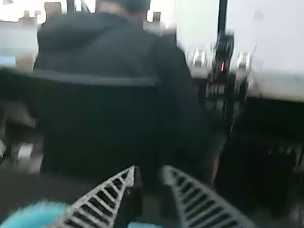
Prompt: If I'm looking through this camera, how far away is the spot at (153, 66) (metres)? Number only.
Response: 0.699

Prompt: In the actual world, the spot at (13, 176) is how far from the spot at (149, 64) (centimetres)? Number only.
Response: 32.6

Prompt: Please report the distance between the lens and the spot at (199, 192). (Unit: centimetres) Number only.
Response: 11.8

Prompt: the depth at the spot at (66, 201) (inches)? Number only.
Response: 20.2

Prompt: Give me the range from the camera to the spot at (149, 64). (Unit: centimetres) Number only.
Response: 69.8

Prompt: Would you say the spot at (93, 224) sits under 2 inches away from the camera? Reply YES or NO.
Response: NO.

